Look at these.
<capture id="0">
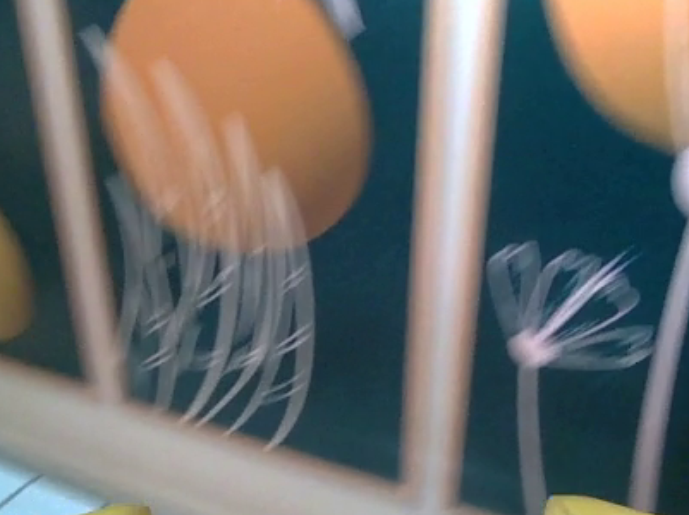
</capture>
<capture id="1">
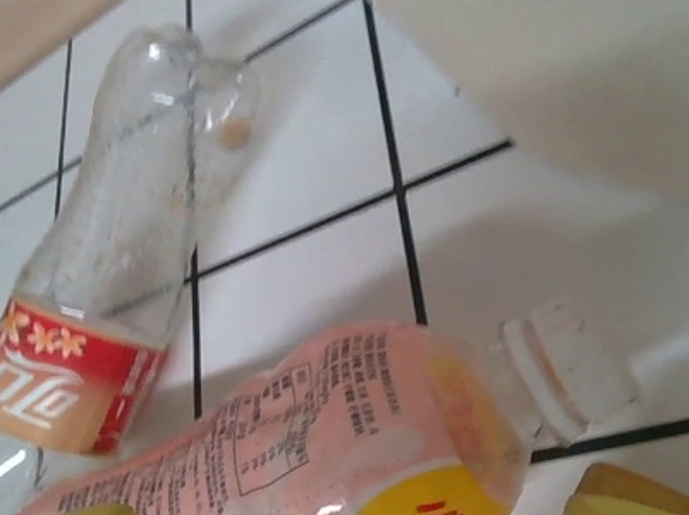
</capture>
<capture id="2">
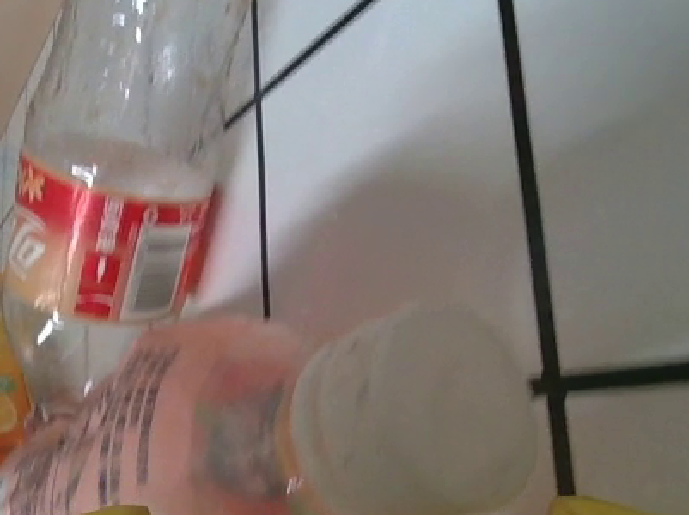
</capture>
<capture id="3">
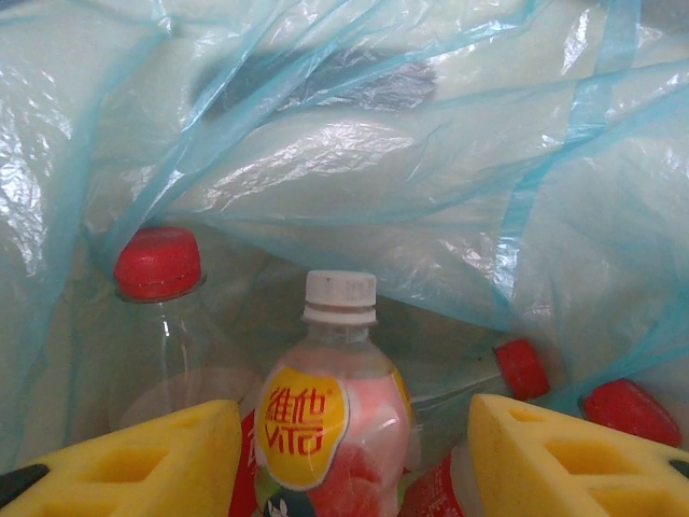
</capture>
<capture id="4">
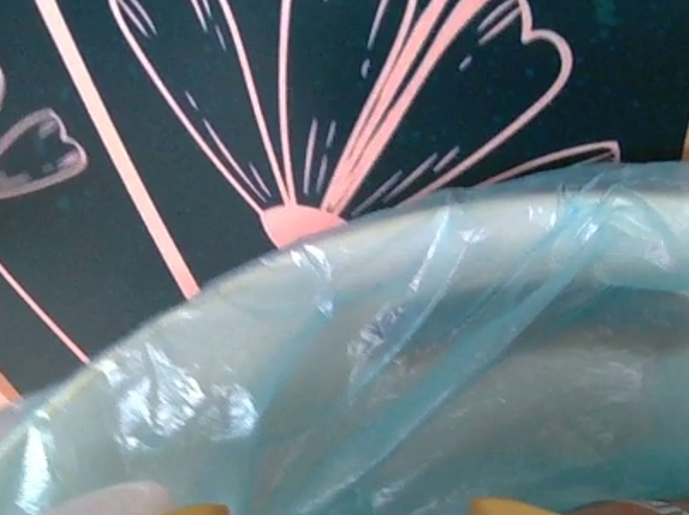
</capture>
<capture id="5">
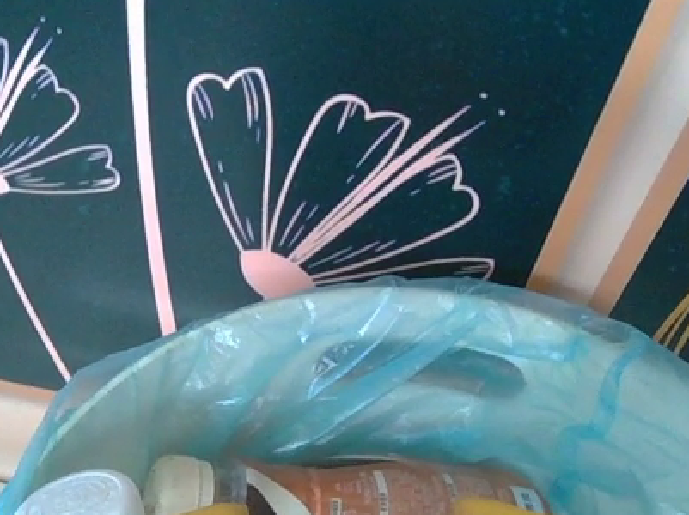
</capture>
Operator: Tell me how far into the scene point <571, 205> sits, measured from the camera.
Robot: 0.284 m.
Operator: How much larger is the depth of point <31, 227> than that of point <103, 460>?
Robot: 0.129 m.
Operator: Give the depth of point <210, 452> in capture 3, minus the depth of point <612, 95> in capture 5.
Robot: -0.176 m.
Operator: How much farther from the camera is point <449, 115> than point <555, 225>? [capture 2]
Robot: 0.025 m.
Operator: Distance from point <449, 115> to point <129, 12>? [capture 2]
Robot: 0.099 m.
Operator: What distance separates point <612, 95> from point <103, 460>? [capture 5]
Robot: 0.216 m.
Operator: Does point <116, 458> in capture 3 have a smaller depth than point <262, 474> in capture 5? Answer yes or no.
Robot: Yes.
